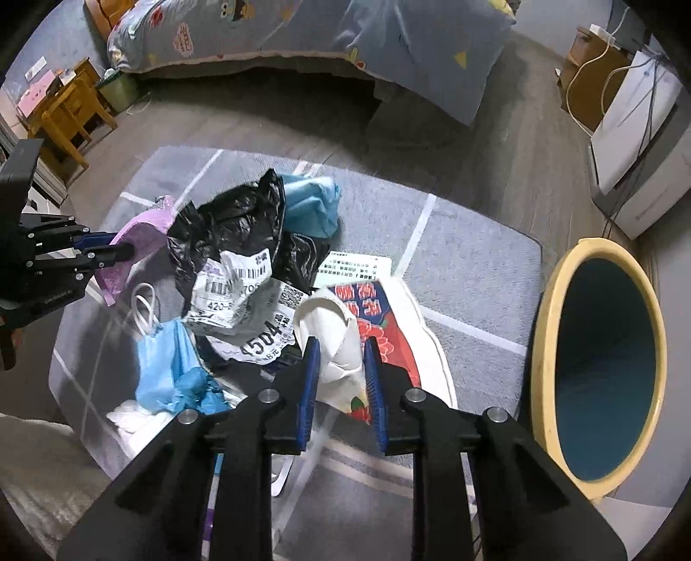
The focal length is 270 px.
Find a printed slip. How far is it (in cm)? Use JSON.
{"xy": [354, 268], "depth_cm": 18.9}
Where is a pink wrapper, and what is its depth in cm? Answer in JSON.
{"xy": [138, 242], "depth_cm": 18.7}
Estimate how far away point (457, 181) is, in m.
0.528
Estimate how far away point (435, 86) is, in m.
0.355
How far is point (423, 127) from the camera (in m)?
0.516
